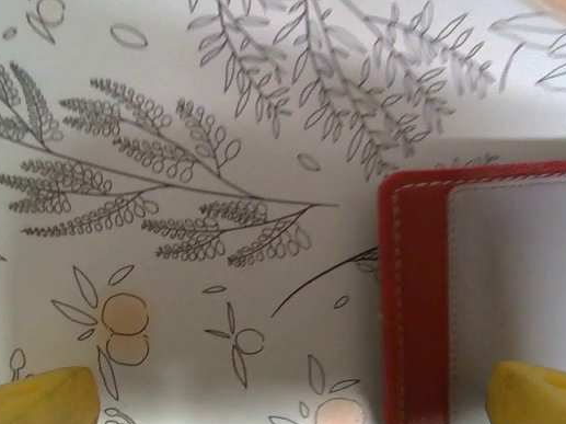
Q: Estimate the camera's range to the spot at (x=80, y=277).
A: Looks like 0.096 m.
Q: Estimate the camera's range to the spot at (x=95, y=343).
A: Looks like 0.097 m.
Q: Estimate the camera's range to the spot at (x=344, y=370).
A: Looks like 0.103 m.
Q: Estimate the camera's range to the spot at (x=402, y=365).
A: Looks like 0.097 m.
Q: Estimate the camera's range to the spot at (x=81, y=153).
A: Looks like 0.094 m.
Q: Estimate the camera's range to the spot at (x=185, y=135).
A: Looks like 0.096 m.
